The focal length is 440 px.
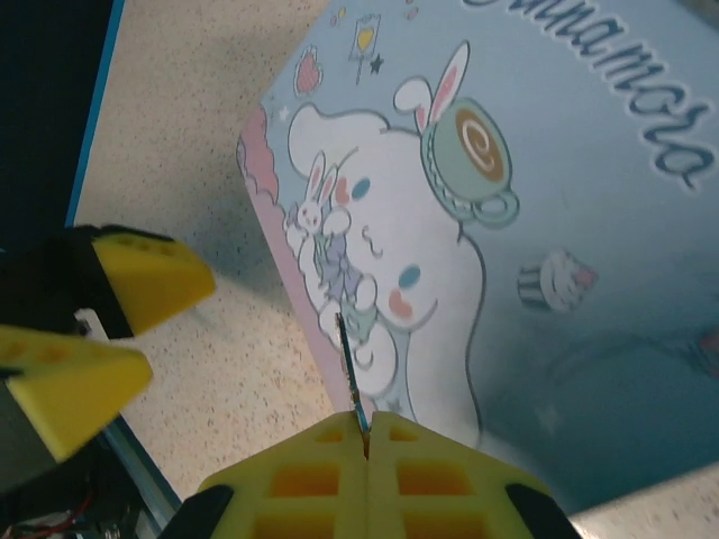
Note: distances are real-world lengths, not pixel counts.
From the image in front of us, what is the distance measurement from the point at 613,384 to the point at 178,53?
464 millimetres

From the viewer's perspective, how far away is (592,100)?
0.095 meters

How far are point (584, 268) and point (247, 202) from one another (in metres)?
0.258

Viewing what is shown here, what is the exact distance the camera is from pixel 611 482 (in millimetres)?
85

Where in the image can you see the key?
[351,376]

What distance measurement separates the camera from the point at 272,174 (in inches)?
6.73

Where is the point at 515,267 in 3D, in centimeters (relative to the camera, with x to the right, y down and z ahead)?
(3.6, -0.1, 10.3)

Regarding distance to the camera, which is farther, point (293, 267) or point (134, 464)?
point (134, 464)

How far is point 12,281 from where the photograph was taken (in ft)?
0.642

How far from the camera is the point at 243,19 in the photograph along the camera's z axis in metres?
0.346

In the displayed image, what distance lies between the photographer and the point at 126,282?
0.226 meters

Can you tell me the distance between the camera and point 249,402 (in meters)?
0.284

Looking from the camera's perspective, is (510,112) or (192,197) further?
(192,197)

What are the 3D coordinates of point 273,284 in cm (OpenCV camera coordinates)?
(-5.6, 0.7, 28.2)

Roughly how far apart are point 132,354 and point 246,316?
142 millimetres

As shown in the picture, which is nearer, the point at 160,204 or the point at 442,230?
the point at 442,230

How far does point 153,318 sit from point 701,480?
243 millimetres

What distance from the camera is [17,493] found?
1.188 ft
